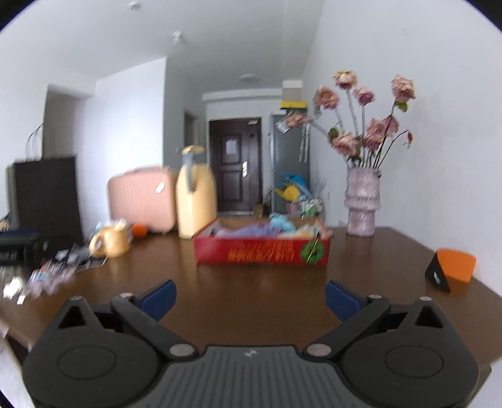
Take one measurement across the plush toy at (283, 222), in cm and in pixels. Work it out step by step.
Actual size ~ 7.7 cm
Edges: (270, 219), (294, 225)
Apparent size = sqrt((294 - 270)**2 + (225 - 219)**2) = 25 px
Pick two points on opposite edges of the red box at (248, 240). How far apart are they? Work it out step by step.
Actual size ~ 32.4 cm
Edges: (193, 239), (330, 242)
Apparent size = sqrt((330 - 193)**2 + (242 - 239)**2) = 137 px
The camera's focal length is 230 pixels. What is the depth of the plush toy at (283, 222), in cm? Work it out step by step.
Distance from the camera = focal length * actual size / apparent size = 230 * 7.7 / 25 = 70.8 cm
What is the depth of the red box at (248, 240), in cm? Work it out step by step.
Distance from the camera = focal length * actual size / apparent size = 230 * 32.4 / 137 = 54.4 cm
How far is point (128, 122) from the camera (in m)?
2.772
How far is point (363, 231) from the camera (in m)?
0.761
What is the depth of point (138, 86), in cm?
264.1
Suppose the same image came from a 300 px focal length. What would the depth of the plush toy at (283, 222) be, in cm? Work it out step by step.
Distance from the camera = focal length * actual size / apparent size = 300 * 7.7 / 25 = 92.4 cm
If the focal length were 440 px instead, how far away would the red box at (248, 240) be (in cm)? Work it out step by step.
Distance from the camera = focal length * actual size / apparent size = 440 * 32.4 / 137 = 104.1 cm
